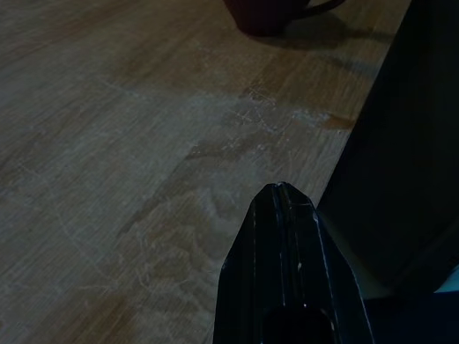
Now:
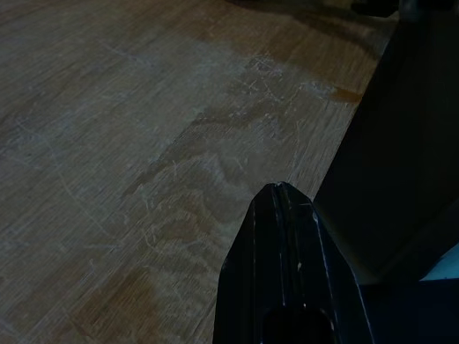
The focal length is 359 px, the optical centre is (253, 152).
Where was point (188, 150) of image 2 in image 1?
[181, 186]
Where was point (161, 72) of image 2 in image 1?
[157, 106]
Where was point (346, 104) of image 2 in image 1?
[339, 131]
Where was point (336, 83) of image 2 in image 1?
[328, 110]
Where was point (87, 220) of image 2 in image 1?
[83, 260]
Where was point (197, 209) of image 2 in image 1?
[190, 246]
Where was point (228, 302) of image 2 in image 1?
on the gripper
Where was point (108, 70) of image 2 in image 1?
[106, 107]
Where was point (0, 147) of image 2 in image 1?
[2, 189]
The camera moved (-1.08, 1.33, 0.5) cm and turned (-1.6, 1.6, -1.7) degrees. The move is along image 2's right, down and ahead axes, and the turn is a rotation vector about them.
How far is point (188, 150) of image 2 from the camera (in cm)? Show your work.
Same point in image 1: (181, 186)
Lens distortion: small
With the camera's turn undone = (181, 186) rotated by (1.6, -1.6, 1.7) degrees = (170, 174)
Shift in y = 174 - 150 = 24 px
Pixels from centre = 174 - 152 = 22 px
Depth = (focal length * move down - pixels from centre * move ahead) / shift = (359 * 1.33 - 22 * 0.5) / 24 = (477.47 - 11) / 24 = 466.47 / 24 = 19.4 cm
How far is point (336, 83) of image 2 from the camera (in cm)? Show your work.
Same point in image 1: (328, 110)
Lens distortion: small
With the camera's turn undone = (328, 110) rotated by (1.6, -1.6, 1.7) degrees = (319, 102)
Shift in y = 102 - 83 = 19 px
Pixels from centre = 102 - 152 = -50 px
Depth = (focal length * move down - pixels from centre * move ahead) / shift = (359 * 1.33 - (-50) * 0.5) / 19 = (477.47 - (-25)) / 19 = 502.47 / 19 = 26.4 cm
